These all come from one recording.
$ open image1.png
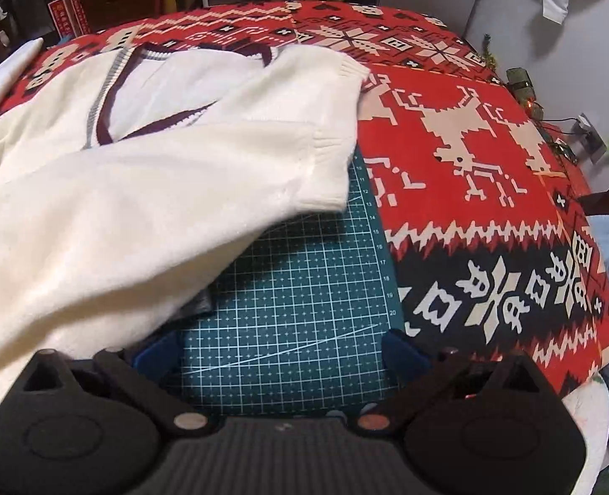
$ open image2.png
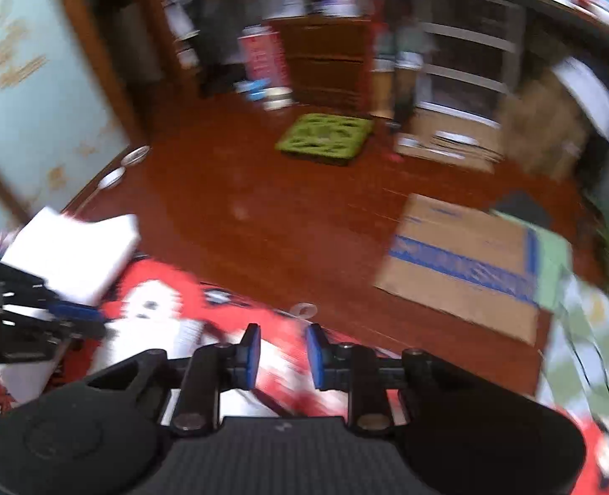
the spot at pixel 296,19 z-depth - 1.140 meters
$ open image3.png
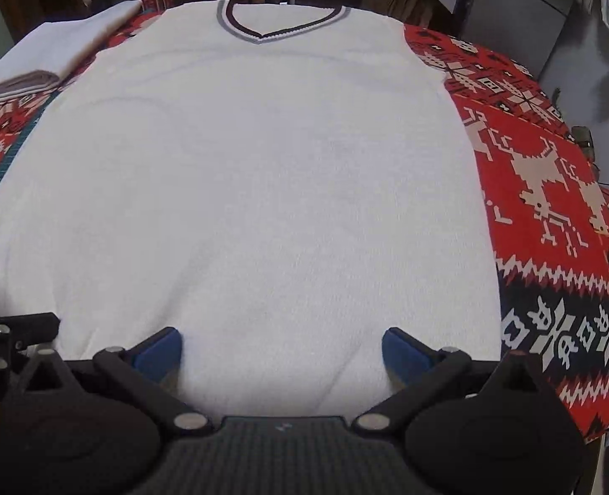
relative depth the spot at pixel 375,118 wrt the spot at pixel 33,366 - 0.176 meters
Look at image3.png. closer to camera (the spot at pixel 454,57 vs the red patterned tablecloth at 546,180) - The red patterned tablecloth at 546,180
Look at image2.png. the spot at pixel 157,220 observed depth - 1.131 meters
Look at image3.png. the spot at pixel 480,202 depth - 0.202 meters
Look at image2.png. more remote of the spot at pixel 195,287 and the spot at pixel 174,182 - The spot at pixel 174,182
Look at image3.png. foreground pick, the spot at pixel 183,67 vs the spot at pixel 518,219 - The spot at pixel 518,219
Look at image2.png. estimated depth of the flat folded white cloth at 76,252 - 0.298 meters
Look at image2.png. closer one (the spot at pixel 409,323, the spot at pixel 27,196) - The spot at pixel 409,323
